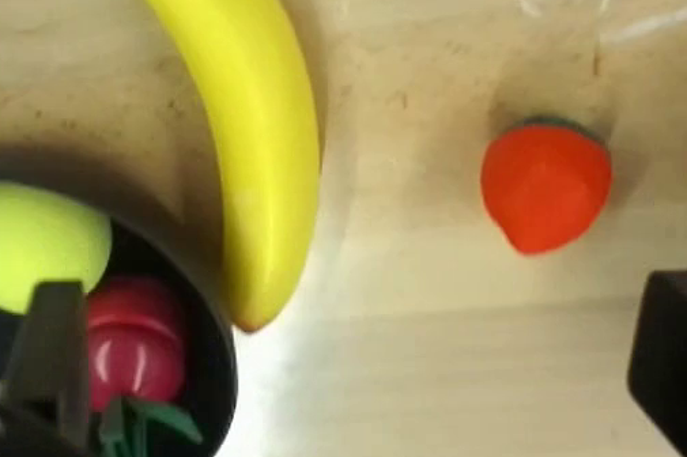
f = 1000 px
Suppose the small red fruit at (546, 185) was accidentally set down in the banana's spot. To return it, should it go right or left in this view?
A: right
B: left
A
Trimming the picture from its left side, which would disappear sooner: the small red fruit at (546, 185) or the banana?
A: the banana
B: the small red fruit
A
